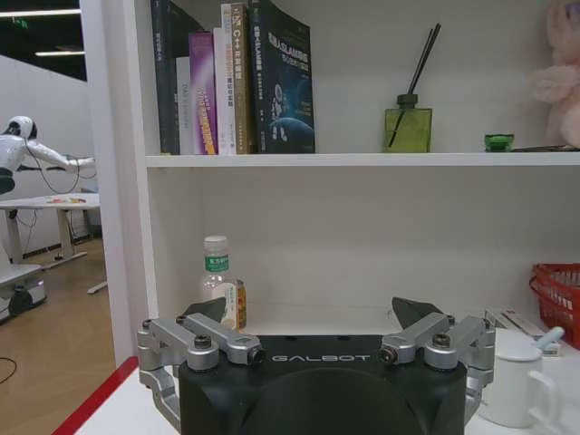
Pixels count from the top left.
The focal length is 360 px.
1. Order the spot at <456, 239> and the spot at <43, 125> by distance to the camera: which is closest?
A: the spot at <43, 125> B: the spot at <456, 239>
B: the spot at <456, 239>
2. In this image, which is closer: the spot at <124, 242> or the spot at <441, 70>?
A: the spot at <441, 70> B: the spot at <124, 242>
A: the spot at <441, 70>
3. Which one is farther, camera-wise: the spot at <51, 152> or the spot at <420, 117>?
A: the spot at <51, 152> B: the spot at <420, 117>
A: the spot at <51, 152>
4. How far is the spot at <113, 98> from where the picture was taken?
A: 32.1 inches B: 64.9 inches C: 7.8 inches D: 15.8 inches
A: 32.1 inches
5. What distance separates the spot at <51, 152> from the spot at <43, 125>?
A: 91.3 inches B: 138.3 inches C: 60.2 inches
A: 91.3 inches
